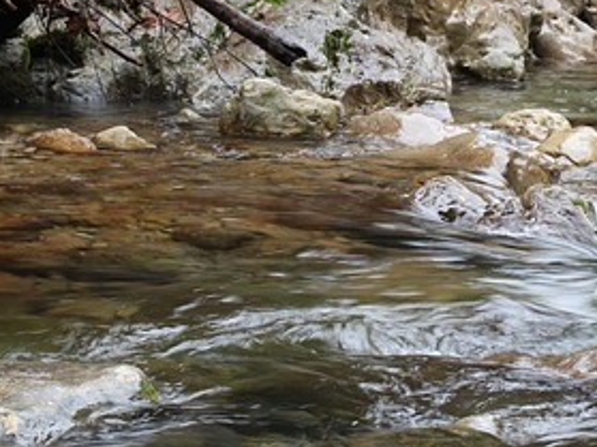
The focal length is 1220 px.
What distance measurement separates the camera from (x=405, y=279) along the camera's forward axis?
15.3 ft

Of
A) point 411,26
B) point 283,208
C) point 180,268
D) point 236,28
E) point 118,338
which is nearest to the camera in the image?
point 118,338

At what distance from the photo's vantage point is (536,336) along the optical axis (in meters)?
4.08

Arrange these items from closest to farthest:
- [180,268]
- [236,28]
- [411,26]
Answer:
[180,268] → [236,28] → [411,26]

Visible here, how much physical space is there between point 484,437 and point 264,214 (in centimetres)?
281

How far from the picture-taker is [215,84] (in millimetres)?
9246

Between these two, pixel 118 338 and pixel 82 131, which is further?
pixel 82 131

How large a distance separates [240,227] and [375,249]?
627 millimetres

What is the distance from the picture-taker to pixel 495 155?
7.29 meters

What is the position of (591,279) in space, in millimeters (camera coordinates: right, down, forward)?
(1194, 229, 4899)

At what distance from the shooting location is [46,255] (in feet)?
15.6

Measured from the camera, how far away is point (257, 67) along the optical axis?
941 cm

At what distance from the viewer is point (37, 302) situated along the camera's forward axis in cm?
414

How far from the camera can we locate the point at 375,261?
492 centimetres

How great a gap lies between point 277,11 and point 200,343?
6.07 meters

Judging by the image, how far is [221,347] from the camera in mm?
3778

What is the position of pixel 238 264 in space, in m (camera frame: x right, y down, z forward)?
(-0.23, 0.16, 4.78)

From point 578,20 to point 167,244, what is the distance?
10619 millimetres

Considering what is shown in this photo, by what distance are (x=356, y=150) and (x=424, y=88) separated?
2374 mm

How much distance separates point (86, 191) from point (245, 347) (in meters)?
2.41

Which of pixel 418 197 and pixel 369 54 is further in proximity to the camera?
pixel 369 54

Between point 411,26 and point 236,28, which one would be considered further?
point 411,26

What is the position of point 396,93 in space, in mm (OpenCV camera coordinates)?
(774, -1029, 9569)
